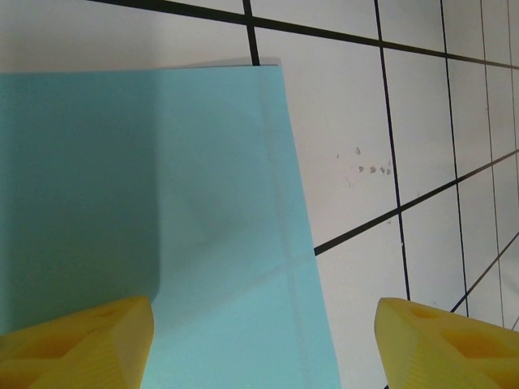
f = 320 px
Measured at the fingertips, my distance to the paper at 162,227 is forty-one millimetres.
